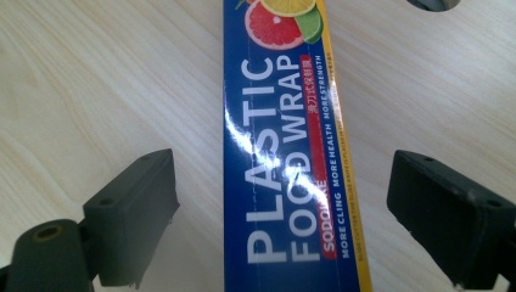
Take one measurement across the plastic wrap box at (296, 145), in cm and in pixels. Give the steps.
Actual size ≈ 5.4 cm
Endpoints: (224, 146), (348, 145)
Apparent size = sqrt((348 - 224)^2 + (146 - 145)^2) = 124 px
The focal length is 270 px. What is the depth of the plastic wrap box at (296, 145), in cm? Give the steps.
Depth = focal length * actual size / apparent size = 270 * 5.4 / 124 = 11.8 cm
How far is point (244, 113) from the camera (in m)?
0.120
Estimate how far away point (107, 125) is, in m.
0.164
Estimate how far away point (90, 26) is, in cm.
18.8
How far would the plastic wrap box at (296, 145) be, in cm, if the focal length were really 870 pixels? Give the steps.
Depth = focal length * actual size / apparent size = 870 * 5.4 / 124 = 37.9 cm
